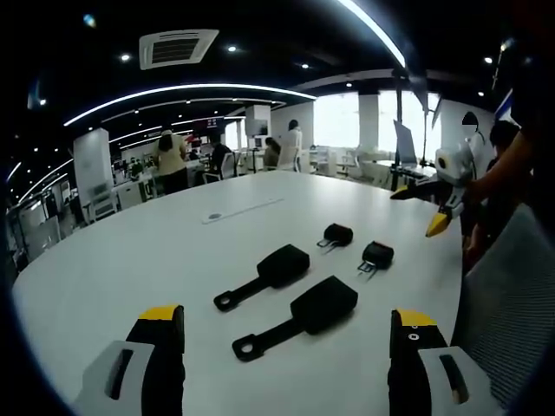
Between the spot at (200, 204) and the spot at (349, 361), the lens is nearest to the spot at (349, 361).
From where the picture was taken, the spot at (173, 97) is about 331.5 cm away.
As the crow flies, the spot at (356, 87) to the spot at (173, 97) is 492.2 cm.
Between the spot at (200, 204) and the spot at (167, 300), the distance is 48.1 cm.
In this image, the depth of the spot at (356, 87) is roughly 362.1 cm.
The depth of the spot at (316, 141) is 510.6 cm.
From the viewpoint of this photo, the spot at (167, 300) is 21.1 cm away.
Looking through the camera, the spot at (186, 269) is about 27.9 cm away.
